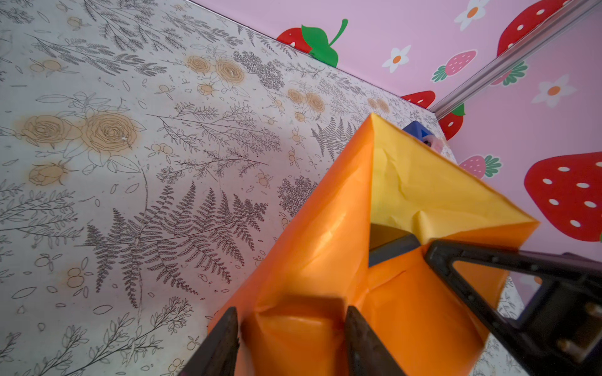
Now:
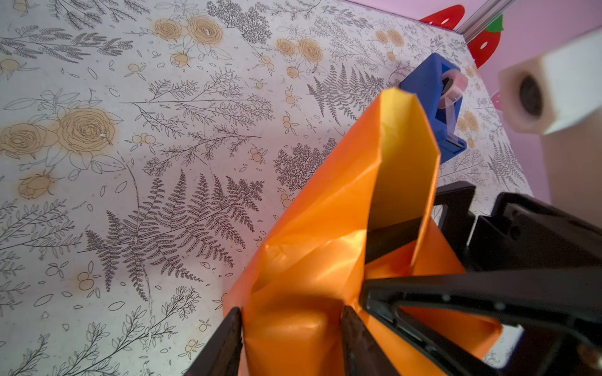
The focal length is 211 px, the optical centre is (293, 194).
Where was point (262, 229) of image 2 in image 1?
[262, 249]
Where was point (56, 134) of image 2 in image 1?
[80, 130]
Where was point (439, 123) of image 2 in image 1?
hidden
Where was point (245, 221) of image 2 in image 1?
[247, 238]
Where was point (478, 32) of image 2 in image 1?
[446, 113]
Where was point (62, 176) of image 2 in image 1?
[77, 168]
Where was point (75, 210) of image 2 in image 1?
[82, 203]
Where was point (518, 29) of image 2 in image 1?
[475, 116]
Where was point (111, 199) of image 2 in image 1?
[120, 198]
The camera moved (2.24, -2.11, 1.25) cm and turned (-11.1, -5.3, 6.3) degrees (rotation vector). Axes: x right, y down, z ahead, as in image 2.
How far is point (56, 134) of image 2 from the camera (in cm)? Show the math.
In image 1: (80, 130)
Lens distortion: small
Without the rotation = (80, 130) rotated by (11.1, 5.3, -6.3) degrees = (96, 113)
Shift in x = 96 - 56 = 40 px
Pixels from centre = 96 - 293 = -197 px
Depth = (focal length * move right - pixels from centre * move ahead) / shift = (211 * 2.24 - (-197) * 1.25) / 40 = (472.64 - (-246.25)) / 40 = 718.89 / 40 = 18.0 cm
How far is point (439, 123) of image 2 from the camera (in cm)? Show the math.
In image 1: hidden, so can't triangulate
Depth by eye ~ 27.1 cm
